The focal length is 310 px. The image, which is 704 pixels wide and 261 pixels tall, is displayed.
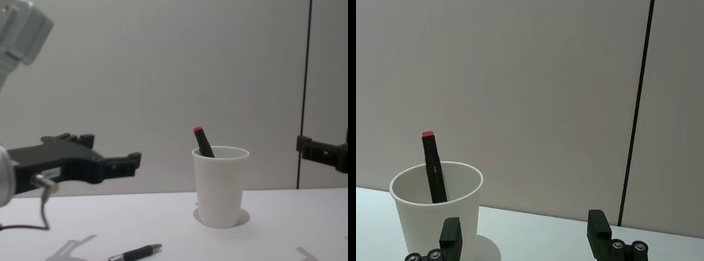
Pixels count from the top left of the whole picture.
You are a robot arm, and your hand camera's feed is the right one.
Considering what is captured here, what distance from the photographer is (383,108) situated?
0.449 meters

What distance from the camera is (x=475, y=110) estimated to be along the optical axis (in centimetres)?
42.3

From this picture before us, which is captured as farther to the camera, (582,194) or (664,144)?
(582,194)

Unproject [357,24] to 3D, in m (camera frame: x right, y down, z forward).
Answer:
(-0.232, -0.143, 0.408)

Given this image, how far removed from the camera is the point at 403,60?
41.5cm

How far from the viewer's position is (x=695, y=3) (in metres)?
0.324

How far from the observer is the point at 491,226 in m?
0.426

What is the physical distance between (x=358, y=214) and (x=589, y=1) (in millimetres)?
419

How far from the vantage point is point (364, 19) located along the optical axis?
15.87 inches

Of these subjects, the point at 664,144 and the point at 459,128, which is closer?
the point at 664,144

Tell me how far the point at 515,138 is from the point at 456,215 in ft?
0.552

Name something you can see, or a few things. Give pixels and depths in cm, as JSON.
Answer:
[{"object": "cup", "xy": [425, 214], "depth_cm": 27.0}]

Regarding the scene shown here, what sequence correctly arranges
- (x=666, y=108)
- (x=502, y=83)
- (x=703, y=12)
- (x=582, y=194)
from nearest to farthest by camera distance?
(x=703, y=12) → (x=666, y=108) → (x=502, y=83) → (x=582, y=194)

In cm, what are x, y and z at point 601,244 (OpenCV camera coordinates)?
(3.3, 5.4, 14.7)

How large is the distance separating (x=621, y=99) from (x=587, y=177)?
0.381ft

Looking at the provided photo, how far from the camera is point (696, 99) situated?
14.15 inches

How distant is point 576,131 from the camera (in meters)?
0.405

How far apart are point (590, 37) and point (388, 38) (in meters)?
0.264
